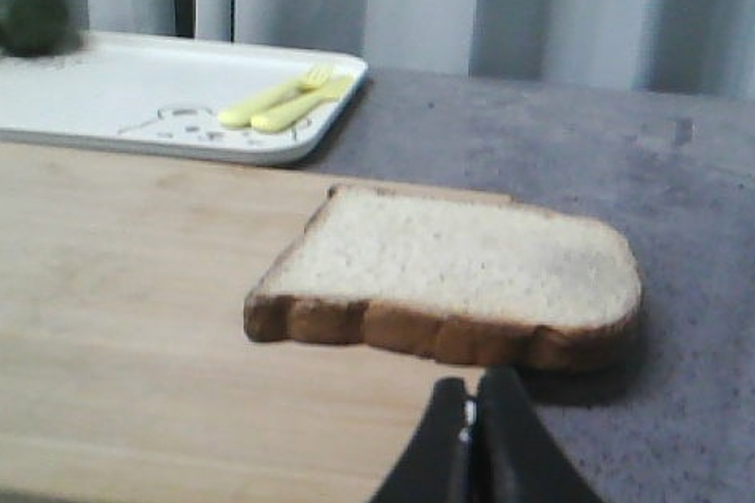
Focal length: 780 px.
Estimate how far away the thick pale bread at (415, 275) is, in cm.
29.1
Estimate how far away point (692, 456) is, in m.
0.262
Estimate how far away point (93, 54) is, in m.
0.670
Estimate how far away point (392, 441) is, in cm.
23.3
